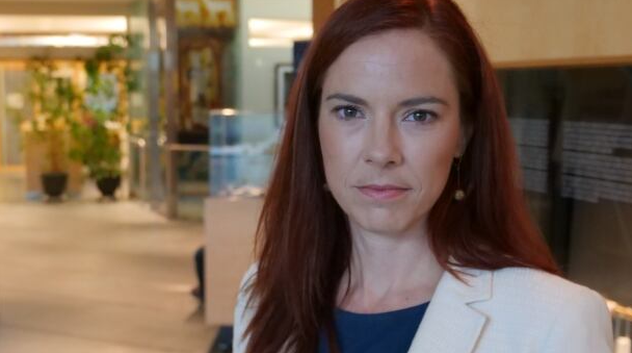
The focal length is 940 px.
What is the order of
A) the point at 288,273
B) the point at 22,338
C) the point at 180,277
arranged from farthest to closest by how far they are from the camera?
the point at 180,277
the point at 22,338
the point at 288,273

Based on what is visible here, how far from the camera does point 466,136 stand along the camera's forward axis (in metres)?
1.77

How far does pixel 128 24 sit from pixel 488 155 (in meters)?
17.0

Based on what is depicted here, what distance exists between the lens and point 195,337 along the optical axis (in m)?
8.08

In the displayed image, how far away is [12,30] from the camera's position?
1965 cm

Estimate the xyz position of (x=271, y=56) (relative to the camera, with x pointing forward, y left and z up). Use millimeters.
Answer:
(14479, 681, 1841)

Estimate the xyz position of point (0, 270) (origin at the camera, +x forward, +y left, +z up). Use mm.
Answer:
(11018, 3734, -1107)

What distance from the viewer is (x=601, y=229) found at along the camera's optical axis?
4.38 metres

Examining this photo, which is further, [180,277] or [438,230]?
[180,277]

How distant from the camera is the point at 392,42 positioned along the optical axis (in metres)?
1.65

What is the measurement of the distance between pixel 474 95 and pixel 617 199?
2715mm

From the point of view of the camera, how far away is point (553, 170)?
4671 millimetres

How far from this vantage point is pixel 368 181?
1677 millimetres

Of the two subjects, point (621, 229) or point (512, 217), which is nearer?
point (512, 217)

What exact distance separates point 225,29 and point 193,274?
205 inches

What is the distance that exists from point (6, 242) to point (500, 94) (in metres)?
12.3

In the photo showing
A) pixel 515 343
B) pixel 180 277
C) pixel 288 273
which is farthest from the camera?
pixel 180 277

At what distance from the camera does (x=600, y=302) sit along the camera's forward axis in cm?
154

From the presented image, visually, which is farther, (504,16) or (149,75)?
(149,75)

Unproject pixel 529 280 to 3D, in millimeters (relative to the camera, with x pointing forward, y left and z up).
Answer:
(1594, -359, -175)

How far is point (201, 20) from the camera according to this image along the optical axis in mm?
14962

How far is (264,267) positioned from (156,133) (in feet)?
47.6

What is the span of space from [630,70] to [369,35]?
2758 millimetres
